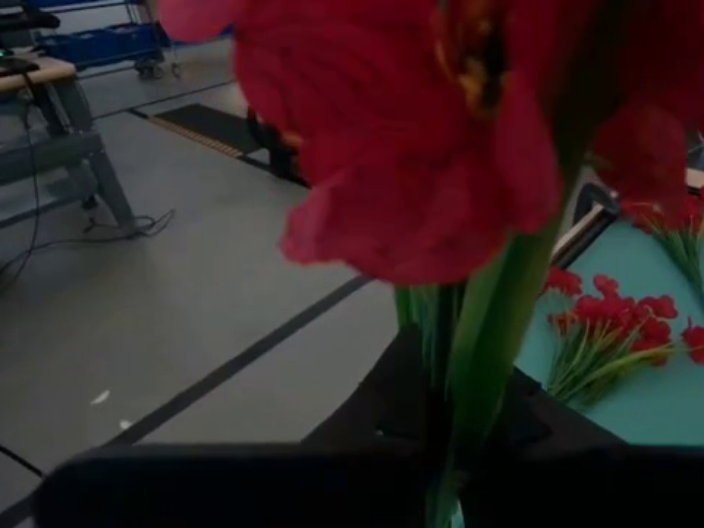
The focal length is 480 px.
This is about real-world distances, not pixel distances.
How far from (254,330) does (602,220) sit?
1.454 m

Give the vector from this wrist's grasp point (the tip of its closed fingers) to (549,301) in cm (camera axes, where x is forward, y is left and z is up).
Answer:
(44.1, -21.6, -2.5)

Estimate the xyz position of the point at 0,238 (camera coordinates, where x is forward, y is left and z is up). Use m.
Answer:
(2.669, 1.838, 0.134)

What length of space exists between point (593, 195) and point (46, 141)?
2.403m

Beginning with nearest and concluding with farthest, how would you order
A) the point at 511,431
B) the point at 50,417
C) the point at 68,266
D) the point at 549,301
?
1. the point at 511,431
2. the point at 549,301
3. the point at 50,417
4. the point at 68,266

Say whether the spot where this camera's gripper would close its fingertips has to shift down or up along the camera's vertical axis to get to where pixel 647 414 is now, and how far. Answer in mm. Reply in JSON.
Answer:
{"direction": "down", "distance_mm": 120}

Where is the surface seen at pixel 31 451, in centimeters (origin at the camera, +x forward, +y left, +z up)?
(154.8, 98.3, -57.8)

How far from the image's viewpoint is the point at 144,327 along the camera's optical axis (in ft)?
6.522

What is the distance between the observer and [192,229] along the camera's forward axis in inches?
102.56

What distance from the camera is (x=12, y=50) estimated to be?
242.2 cm

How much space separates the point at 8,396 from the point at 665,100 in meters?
2.153

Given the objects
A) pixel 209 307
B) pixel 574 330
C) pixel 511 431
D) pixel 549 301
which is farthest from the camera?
pixel 209 307

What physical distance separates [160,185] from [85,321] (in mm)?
1266

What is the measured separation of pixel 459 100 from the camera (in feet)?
0.184

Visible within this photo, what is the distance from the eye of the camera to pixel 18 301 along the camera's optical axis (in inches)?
87.94

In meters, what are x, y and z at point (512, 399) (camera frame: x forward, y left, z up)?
(0.069, -0.024, -0.020)

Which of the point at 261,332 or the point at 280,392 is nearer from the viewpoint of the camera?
the point at 280,392

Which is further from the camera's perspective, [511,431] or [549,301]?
[549,301]

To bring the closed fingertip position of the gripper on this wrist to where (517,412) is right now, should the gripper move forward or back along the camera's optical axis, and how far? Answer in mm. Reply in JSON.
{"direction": "back", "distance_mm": 43}

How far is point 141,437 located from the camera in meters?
1.532

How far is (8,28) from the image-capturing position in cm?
242.7

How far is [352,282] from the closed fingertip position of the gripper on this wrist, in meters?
1.955

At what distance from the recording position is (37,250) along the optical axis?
2.574m

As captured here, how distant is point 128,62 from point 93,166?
2453 mm

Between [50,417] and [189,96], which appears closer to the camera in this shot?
[50,417]

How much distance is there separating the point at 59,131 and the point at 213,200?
2.650ft

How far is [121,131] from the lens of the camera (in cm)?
389.4
